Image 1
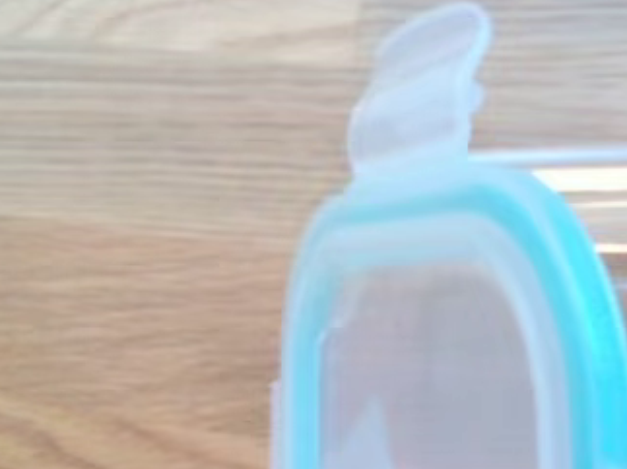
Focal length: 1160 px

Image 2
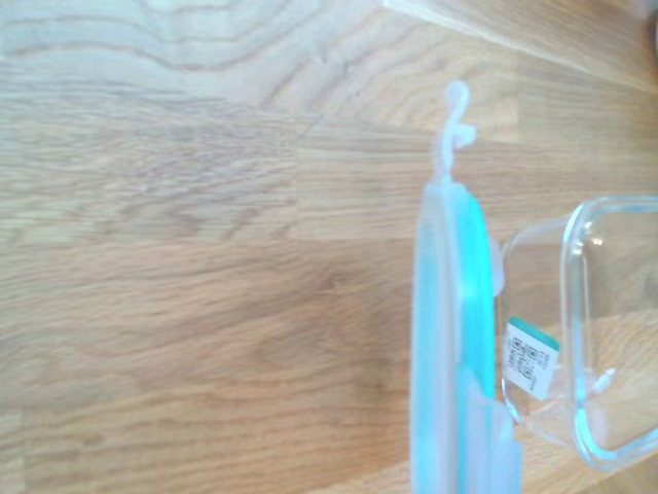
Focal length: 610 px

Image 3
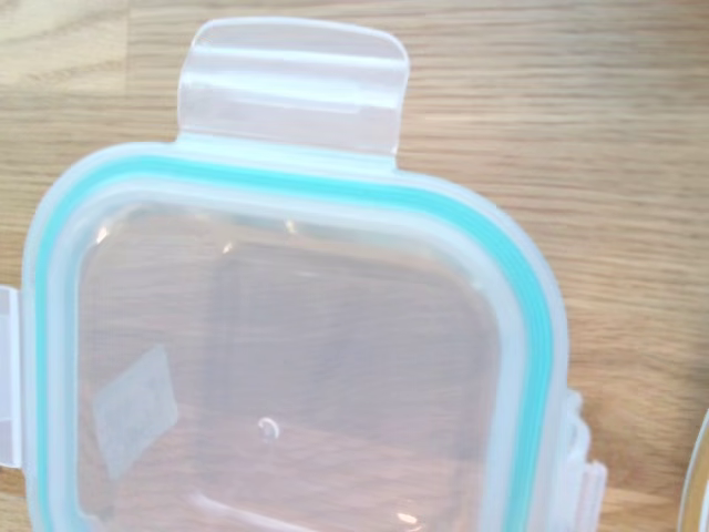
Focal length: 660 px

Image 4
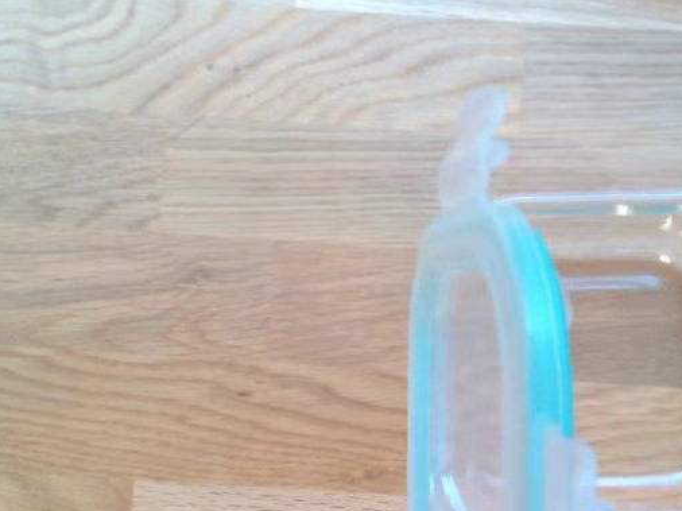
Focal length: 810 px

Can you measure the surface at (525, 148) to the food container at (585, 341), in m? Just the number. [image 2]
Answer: 0.12
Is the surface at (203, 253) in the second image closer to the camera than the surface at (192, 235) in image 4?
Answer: Yes.
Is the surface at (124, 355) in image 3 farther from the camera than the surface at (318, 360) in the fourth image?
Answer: No.
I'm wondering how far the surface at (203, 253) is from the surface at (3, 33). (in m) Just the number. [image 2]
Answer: 0.09
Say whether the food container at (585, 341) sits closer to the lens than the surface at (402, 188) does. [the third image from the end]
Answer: No.
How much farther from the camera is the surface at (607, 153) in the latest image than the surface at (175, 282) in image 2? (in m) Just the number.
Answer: 0.13
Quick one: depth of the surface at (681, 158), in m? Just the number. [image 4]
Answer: 0.34
